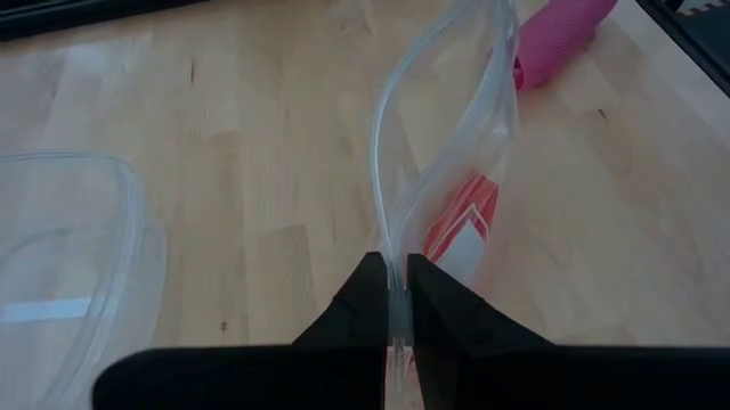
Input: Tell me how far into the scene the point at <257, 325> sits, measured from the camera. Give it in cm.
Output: 22.5 cm
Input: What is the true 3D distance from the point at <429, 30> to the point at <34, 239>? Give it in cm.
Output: 36.5 cm
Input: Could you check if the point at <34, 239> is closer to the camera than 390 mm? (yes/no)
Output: Yes
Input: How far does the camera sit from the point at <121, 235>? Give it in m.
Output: 0.263 m
